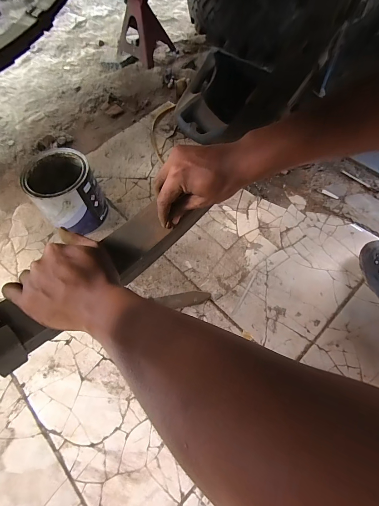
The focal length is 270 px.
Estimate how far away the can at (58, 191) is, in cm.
67.0
